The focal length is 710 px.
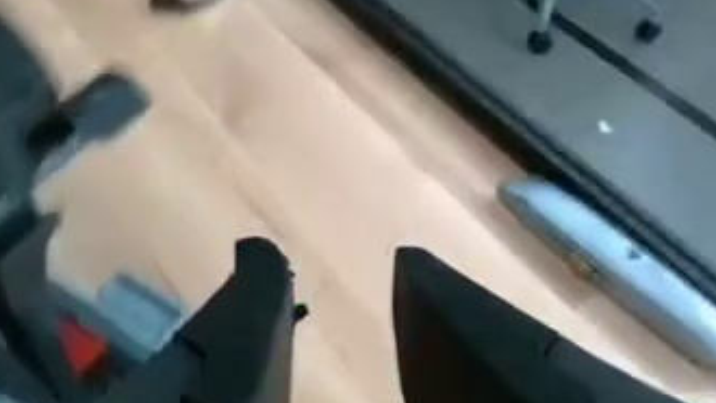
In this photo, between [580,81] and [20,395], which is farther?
[580,81]

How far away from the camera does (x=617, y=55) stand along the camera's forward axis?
6.664ft

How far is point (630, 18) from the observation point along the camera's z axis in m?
2.183

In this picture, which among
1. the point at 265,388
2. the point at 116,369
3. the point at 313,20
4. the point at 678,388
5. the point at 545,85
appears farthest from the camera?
the point at 545,85

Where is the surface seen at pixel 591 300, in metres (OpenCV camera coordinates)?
(0.120, 0.051, 0.385)

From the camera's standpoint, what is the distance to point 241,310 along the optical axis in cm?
8.0

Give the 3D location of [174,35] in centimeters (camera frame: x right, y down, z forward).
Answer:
(-12.5, -11.3, 46.4)

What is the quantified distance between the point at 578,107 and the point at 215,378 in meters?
1.873

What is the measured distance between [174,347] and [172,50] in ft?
1.354

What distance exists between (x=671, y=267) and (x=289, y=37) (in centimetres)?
27.9

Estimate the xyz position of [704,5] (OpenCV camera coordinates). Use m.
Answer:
(1.095, -0.630, 2.319)

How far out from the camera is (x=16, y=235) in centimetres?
21.8

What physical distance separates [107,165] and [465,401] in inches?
13.16

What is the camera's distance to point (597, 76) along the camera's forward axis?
6.357ft

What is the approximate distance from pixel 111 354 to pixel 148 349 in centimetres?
1.6

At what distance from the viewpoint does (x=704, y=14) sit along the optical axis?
2.286 metres

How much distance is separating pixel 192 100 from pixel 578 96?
1.596m

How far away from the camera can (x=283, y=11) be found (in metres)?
0.508

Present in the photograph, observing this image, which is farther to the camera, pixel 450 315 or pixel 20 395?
pixel 20 395

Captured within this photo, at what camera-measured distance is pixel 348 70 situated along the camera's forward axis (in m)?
0.477

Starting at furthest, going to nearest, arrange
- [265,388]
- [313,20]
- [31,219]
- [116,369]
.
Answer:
1. [313,20]
2. [116,369]
3. [31,219]
4. [265,388]

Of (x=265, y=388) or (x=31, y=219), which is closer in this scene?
(x=265, y=388)

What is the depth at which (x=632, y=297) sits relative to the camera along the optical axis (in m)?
0.377
